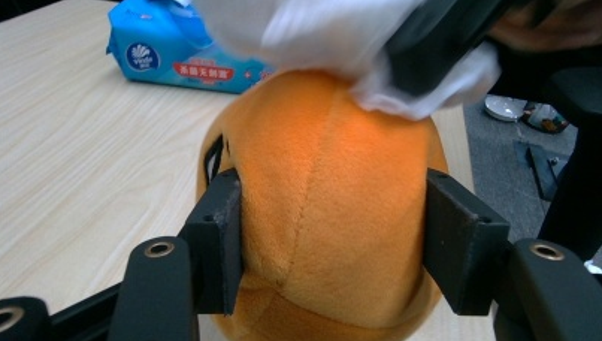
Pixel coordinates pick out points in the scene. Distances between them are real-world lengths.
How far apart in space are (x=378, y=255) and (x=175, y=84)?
1.023ft

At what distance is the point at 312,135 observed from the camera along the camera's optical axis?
8.2cm

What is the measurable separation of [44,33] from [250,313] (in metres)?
0.508

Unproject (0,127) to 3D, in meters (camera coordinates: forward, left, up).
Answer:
(0.278, 0.261, 0.037)

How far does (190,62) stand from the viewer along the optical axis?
0.310 metres

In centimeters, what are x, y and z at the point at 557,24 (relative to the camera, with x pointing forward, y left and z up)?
(14.3, -11.5, 6.5)

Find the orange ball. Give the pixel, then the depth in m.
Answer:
(324, 213), 0.077 m

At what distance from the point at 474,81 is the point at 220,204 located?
8.8 cm

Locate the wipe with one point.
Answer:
(321,27)

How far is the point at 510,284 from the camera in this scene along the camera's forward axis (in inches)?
2.62

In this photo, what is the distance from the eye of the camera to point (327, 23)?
0.287 feet

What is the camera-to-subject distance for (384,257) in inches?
3.16

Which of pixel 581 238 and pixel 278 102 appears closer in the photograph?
pixel 278 102

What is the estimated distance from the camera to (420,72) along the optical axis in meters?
0.090

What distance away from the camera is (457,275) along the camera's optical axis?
0.244 feet

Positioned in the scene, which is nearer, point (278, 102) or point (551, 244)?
point (551, 244)

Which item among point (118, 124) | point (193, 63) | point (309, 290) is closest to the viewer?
point (309, 290)

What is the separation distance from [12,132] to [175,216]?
18.2cm

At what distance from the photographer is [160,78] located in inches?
12.87
